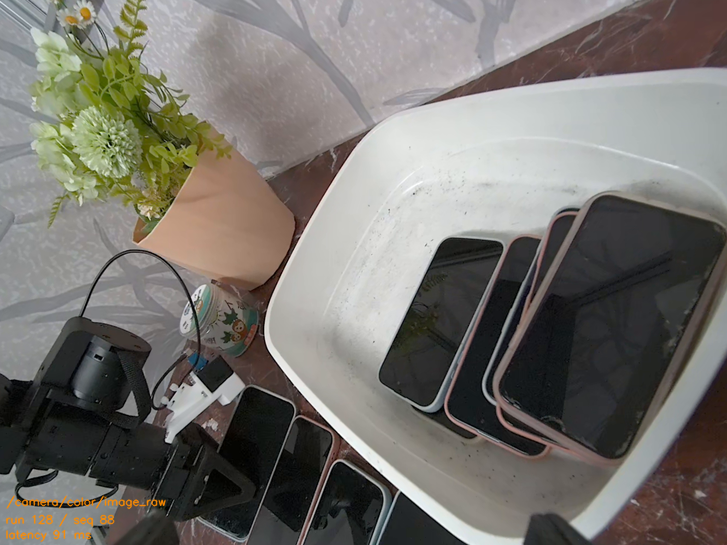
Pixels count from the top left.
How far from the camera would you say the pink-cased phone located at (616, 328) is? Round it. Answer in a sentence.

I'd estimate 22 centimeters.

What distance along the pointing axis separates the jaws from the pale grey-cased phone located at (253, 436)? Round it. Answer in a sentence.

I'd say 29 centimeters.

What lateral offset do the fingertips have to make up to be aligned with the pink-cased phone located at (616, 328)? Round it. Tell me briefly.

Close to 16 centimeters to the right.

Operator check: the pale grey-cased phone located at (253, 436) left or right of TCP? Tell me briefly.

left

